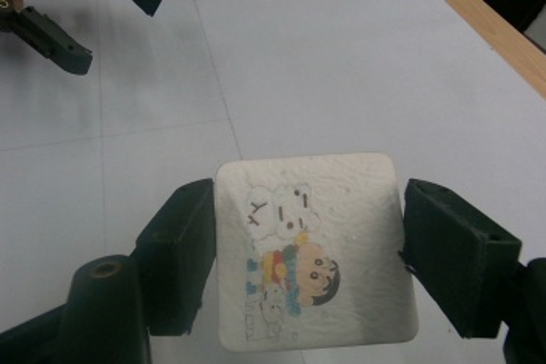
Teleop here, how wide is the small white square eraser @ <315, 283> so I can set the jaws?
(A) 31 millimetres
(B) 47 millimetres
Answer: B
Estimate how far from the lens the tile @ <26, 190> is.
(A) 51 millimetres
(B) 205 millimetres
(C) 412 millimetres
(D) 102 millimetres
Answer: B
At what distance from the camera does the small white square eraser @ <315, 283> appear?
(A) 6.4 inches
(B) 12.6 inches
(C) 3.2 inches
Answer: C
